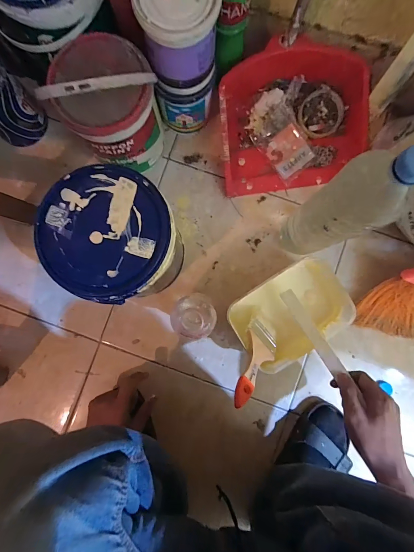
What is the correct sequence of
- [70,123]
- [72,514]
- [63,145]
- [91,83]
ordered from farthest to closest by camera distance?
[63,145] > [70,123] > [91,83] > [72,514]

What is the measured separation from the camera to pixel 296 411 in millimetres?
546

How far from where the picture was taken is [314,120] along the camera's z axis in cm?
56.4

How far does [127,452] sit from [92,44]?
0.535 metres

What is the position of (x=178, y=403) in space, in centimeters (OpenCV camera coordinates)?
(-5.6, 24.9, 53.8)

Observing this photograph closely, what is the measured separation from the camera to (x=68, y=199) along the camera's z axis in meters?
0.364

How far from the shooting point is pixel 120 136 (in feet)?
1.379

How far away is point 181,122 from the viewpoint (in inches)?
20.72

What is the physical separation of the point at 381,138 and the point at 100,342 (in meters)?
0.698

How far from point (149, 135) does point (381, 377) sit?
641 millimetres

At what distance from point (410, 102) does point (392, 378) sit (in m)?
0.560

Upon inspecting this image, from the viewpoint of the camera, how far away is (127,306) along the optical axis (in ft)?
1.805

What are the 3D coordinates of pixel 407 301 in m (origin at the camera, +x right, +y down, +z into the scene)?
(0.379, 0.049, 0.521)

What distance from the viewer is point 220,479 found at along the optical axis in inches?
20.41

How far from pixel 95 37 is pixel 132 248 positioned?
32.7 cm

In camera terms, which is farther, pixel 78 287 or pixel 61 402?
pixel 61 402

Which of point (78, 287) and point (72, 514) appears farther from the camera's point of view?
point (78, 287)

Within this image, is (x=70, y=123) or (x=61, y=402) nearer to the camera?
(x=70, y=123)

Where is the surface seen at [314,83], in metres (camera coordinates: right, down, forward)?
(0.211, -0.379, 0.542)

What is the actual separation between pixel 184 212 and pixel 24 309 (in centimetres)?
38.5

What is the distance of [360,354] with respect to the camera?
55.2 centimetres

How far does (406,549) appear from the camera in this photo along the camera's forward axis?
19.3cm

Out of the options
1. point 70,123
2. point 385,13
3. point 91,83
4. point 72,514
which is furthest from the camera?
point 385,13
